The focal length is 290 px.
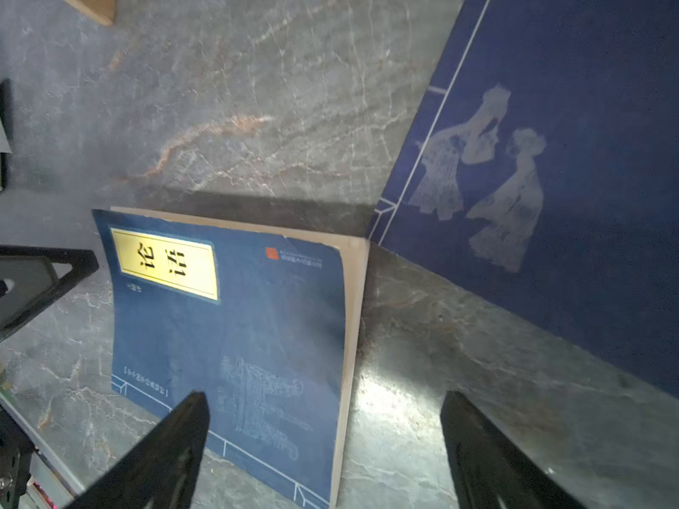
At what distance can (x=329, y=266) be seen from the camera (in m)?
0.124

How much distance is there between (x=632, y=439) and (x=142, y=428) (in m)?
0.278

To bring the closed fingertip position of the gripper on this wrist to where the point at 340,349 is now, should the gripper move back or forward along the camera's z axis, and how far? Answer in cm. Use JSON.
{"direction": "forward", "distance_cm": 3.8}

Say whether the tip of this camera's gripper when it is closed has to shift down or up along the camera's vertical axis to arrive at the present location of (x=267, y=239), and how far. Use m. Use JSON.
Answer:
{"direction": "up", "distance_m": 0.055}

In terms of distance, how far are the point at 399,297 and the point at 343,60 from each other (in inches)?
4.72

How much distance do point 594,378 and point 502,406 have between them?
0.033 meters

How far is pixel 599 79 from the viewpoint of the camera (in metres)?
0.101

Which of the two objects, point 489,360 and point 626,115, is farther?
point 489,360

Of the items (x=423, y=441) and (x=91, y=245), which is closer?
(x=423, y=441)

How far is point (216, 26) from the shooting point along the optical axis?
18.7 centimetres

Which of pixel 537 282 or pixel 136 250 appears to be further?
pixel 136 250

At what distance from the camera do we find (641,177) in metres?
0.098

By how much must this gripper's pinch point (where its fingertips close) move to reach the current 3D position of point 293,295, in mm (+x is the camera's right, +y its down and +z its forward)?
(-16, -29, 41)

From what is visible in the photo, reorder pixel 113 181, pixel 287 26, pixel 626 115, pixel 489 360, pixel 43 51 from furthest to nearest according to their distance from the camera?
1. pixel 43 51
2. pixel 113 181
3. pixel 287 26
4. pixel 489 360
5. pixel 626 115

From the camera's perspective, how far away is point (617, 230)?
0.103m

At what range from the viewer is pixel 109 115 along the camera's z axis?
0.236 meters

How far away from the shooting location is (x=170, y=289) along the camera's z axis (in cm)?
17.4

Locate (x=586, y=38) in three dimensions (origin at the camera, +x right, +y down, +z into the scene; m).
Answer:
(0.086, -0.071, 0.103)

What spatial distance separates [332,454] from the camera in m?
0.140

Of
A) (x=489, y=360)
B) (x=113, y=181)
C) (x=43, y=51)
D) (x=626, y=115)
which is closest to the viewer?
(x=626, y=115)

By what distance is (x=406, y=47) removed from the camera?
5.43 inches

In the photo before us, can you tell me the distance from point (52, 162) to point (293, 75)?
11.46 inches

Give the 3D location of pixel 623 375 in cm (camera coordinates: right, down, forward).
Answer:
(10.0, 4.0, 10.8)

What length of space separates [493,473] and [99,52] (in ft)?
1.252

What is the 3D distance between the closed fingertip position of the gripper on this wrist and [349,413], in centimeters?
6.2

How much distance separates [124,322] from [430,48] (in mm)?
250

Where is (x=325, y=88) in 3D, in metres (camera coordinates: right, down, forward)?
(-0.008, -0.086, 0.155)
